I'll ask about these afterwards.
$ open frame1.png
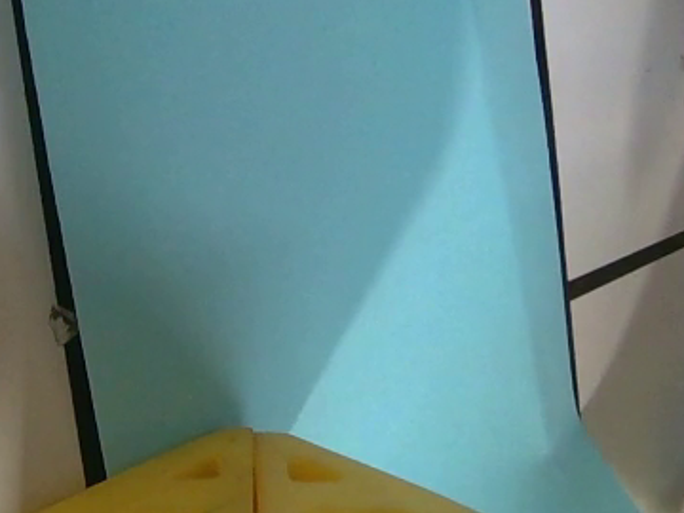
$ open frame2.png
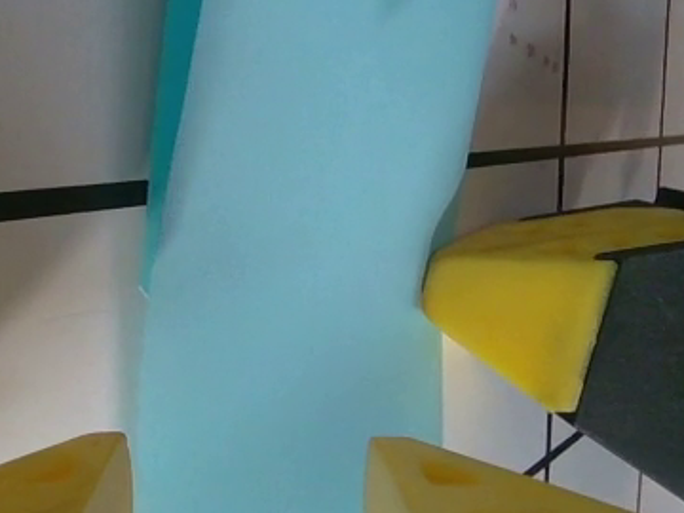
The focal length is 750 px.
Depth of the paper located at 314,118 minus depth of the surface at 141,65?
0.032 metres
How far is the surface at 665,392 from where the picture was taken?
0.167 metres
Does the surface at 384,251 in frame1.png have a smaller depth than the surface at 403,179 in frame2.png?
yes
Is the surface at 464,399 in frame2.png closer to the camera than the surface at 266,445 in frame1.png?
no
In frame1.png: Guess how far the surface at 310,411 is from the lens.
0.105 metres
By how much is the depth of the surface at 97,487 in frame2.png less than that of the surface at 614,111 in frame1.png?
0.091 metres
